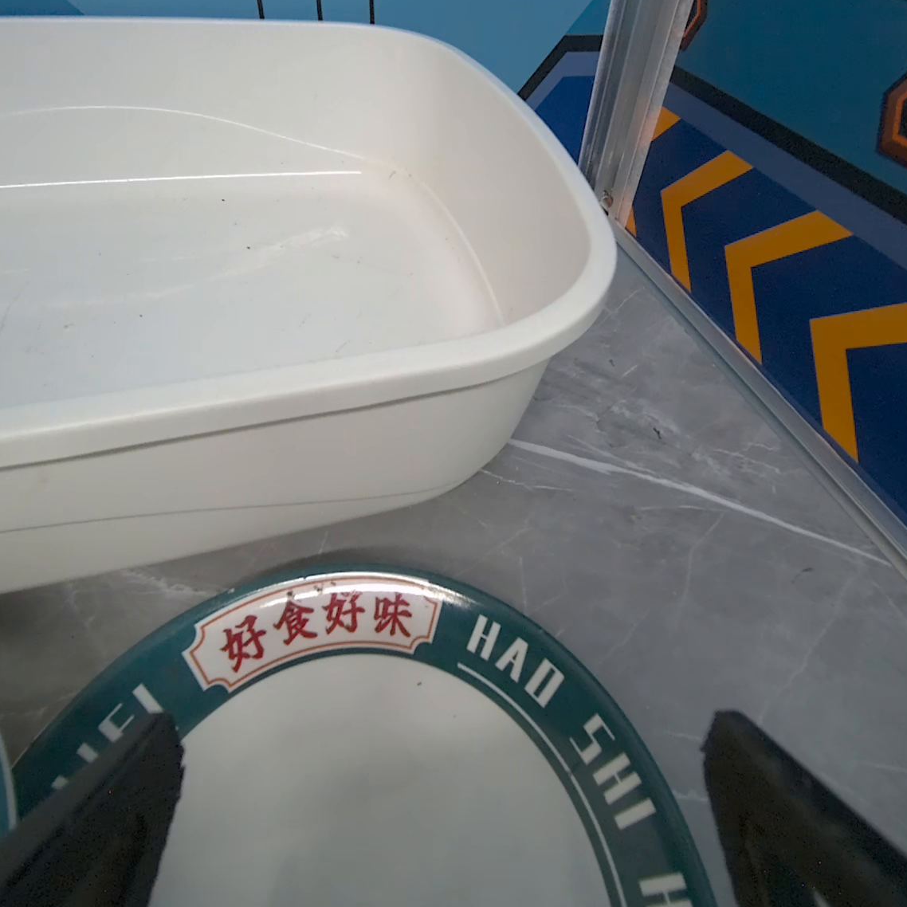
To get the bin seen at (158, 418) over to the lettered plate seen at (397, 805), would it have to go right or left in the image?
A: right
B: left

A

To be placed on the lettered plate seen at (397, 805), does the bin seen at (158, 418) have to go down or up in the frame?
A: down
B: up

A

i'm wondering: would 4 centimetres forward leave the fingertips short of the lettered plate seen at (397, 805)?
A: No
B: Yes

A

